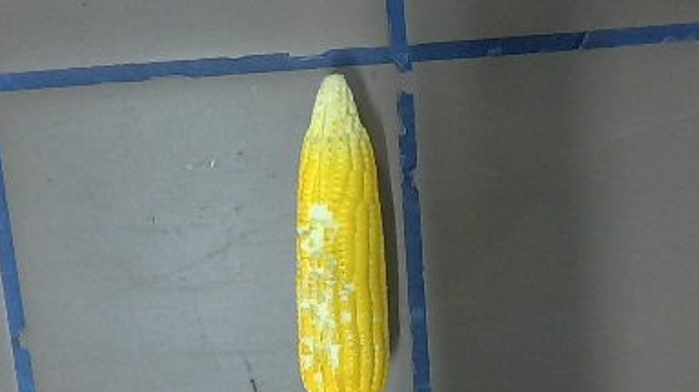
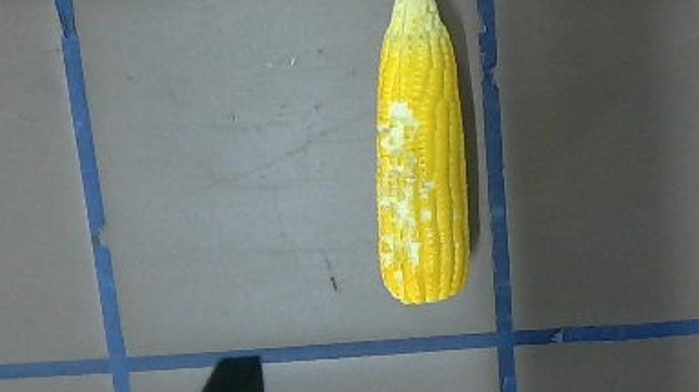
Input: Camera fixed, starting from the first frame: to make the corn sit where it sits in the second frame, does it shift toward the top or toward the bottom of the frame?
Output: toward the top
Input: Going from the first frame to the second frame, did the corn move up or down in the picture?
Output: up
